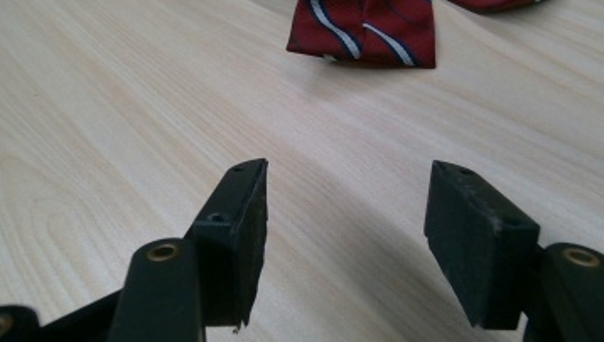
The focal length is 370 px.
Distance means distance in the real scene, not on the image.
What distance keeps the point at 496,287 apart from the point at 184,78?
0.17 meters

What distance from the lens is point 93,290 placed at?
15.2 centimetres

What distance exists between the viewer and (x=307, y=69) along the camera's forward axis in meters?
0.17

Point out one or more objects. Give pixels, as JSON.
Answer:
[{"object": "red bow tie", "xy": [410, 0]}]

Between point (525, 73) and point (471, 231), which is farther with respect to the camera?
point (525, 73)

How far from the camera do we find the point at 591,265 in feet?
0.20

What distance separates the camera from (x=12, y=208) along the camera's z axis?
0.18 meters

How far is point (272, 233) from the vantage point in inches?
5.69

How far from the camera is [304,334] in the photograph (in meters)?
0.13

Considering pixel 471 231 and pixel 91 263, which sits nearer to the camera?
pixel 471 231

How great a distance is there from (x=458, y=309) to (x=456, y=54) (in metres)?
0.10

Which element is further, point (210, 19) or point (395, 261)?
point (210, 19)

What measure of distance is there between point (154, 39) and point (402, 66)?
13.5 cm

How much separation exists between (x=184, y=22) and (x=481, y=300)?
19.6 centimetres

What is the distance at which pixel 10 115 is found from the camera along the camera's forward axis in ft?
0.67

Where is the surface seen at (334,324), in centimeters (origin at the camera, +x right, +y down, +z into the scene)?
(1.1, 5.3, 12.7)

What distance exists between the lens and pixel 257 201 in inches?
3.44

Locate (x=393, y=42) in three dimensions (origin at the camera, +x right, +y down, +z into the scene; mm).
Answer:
(39, -54, 153)
